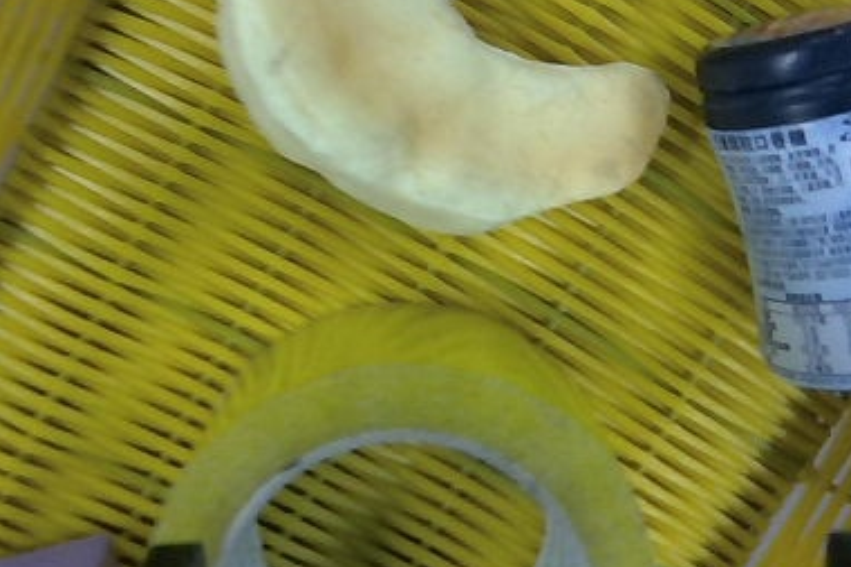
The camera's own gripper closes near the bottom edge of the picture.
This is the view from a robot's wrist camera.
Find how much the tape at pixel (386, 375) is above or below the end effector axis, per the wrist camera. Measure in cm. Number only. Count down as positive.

-1.4

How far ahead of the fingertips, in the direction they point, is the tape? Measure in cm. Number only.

5.5

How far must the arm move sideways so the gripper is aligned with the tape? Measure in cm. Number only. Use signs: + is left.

2.2

